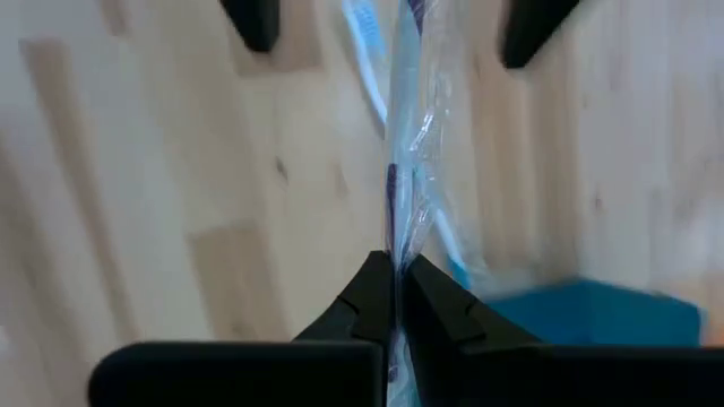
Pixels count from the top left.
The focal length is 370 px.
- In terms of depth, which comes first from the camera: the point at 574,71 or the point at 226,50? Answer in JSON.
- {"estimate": "point at 226,50"}
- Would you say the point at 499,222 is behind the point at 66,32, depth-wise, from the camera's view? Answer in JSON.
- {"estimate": true}
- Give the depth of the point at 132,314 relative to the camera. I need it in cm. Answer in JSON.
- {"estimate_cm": 19.1}
